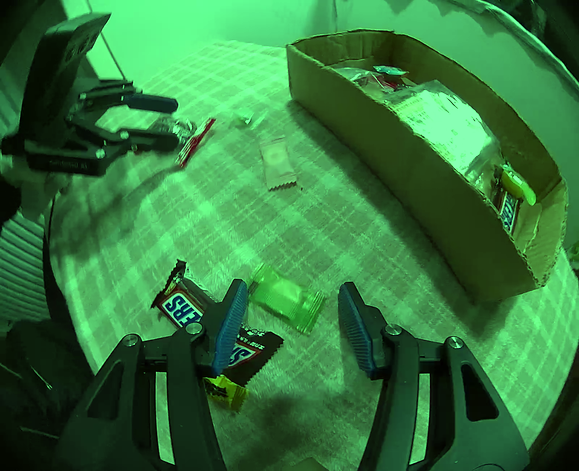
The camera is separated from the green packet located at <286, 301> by 12.5 cm.
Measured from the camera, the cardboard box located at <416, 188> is 11.8 cm away.
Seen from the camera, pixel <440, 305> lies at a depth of 11.6 cm.
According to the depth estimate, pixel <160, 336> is 11.8 cm from the camera.
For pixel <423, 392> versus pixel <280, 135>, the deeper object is pixel <280, 135>.
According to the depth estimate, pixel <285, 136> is 18.0 cm from the camera.
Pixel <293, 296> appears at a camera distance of 12.7 cm.
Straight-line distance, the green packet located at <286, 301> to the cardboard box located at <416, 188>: 10.3 cm.
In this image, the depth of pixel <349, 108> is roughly 13.0 cm.
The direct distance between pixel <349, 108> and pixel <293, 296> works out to 12.5 cm.
